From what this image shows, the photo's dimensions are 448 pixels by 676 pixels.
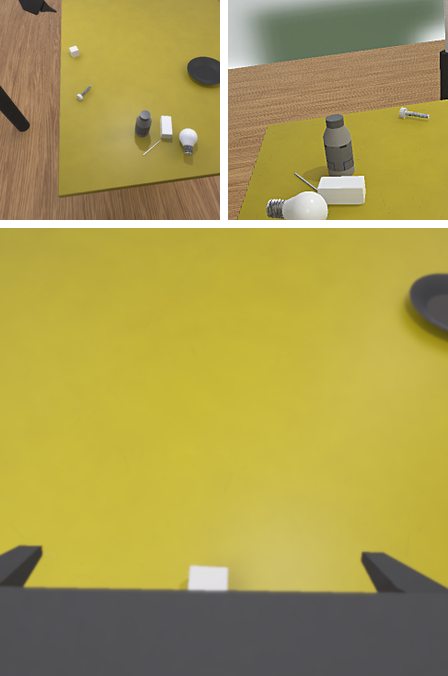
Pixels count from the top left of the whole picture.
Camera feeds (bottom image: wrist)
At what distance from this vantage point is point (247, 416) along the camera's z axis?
0.468m

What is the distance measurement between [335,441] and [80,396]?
12.04 inches

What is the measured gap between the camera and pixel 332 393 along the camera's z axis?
0.495 meters

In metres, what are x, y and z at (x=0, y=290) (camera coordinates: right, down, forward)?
(-0.328, -0.238, 0.572)

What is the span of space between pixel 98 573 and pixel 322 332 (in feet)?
1.404

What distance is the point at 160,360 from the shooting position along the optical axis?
1.679ft

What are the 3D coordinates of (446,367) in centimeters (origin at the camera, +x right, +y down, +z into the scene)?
(29.9, -11.4, 53.2)

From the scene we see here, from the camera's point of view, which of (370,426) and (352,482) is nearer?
(352,482)

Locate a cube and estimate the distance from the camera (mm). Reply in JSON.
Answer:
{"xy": [208, 577], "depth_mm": 332}

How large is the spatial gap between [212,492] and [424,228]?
0.673m

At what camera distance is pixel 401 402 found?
49.3 cm

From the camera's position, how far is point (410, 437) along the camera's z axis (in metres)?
0.464

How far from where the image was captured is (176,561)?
37.0 centimetres

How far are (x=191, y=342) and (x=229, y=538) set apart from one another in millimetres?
281

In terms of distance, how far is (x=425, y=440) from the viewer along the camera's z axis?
463 mm

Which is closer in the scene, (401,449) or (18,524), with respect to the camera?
(18,524)

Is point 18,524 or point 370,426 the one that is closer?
point 18,524

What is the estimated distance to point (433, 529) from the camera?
15.85 inches
